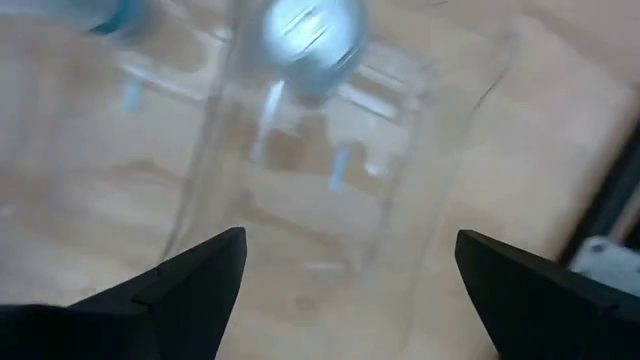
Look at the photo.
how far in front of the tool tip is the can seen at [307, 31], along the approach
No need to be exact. 9 centimetres.
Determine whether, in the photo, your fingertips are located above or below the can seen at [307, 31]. Below.
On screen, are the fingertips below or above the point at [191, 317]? Above.
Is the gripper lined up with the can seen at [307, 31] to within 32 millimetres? No.
